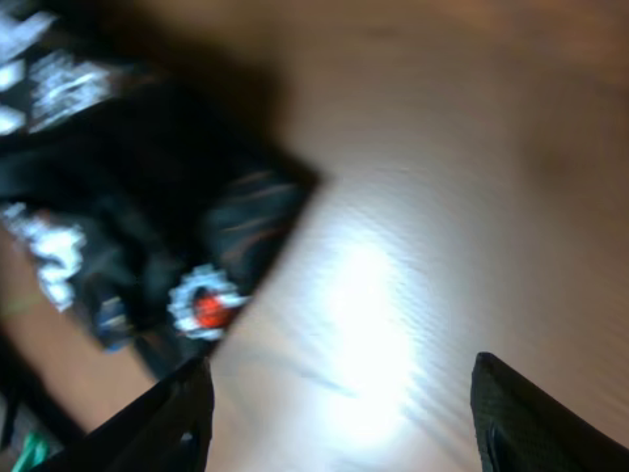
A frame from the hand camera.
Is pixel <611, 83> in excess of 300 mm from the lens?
No.
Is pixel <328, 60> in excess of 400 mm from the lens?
No.
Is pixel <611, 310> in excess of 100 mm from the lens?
Yes.
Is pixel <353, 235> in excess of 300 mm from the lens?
No.
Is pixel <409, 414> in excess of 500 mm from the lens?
No.
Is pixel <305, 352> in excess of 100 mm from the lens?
Yes.
